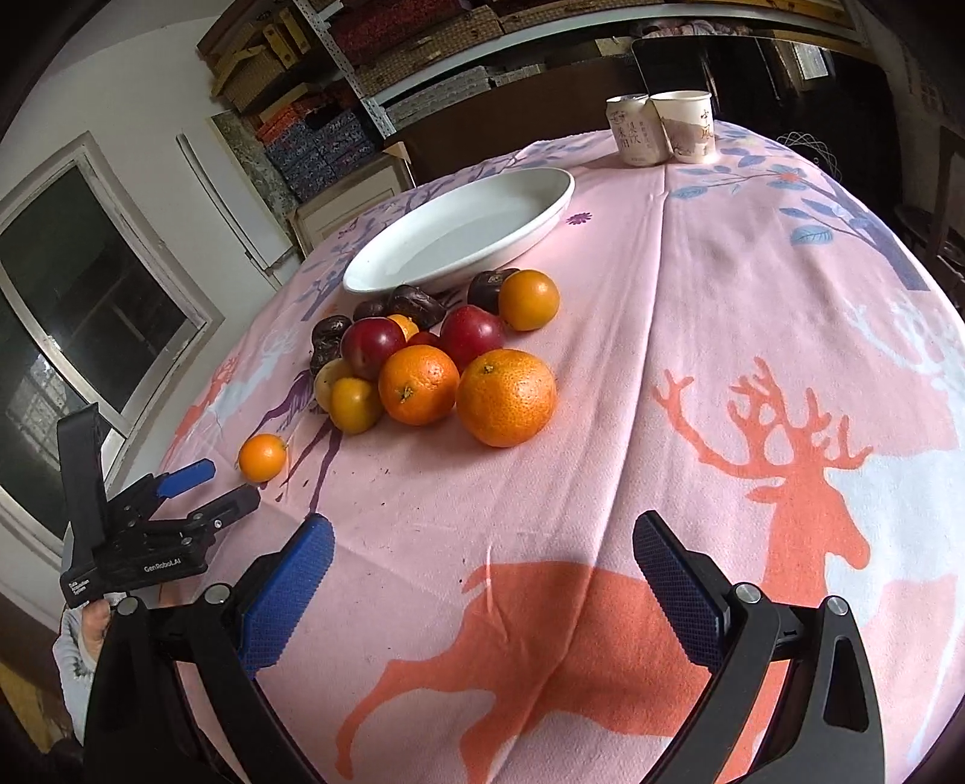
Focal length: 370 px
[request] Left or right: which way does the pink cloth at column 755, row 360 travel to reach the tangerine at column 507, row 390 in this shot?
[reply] left
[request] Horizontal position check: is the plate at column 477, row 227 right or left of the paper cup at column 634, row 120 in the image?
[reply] left
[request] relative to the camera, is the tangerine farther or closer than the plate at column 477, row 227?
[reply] closer
